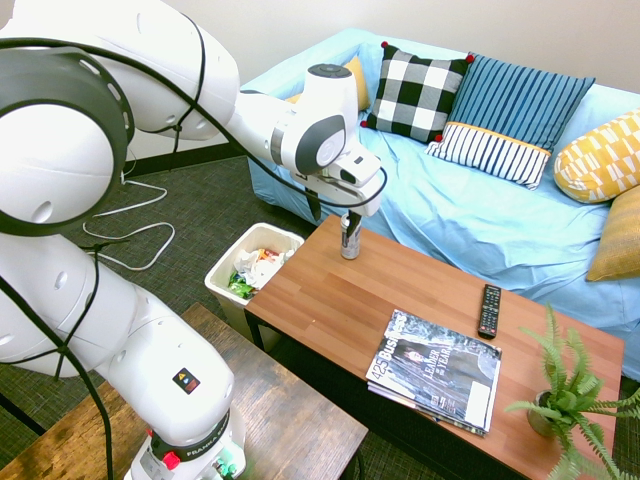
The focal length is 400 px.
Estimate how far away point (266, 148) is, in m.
0.597
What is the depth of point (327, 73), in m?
0.585
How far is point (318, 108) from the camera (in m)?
0.575
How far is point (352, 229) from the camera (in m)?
0.819
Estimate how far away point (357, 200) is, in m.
0.732
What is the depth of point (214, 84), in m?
0.362
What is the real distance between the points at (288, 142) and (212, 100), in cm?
21.5
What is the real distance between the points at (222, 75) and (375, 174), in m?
0.399
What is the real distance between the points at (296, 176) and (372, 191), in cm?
18.3
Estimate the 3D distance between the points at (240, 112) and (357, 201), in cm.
37.4
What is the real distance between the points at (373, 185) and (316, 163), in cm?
15.6
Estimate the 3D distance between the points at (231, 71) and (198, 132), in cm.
6.5
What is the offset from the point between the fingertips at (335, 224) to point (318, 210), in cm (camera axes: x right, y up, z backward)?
-3.7, 3.0, 0.6
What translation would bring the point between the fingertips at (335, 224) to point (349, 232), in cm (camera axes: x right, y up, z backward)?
2.8, -1.8, 3.6
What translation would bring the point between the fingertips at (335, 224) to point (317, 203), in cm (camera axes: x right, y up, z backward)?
-3.9, 4.4, 2.3
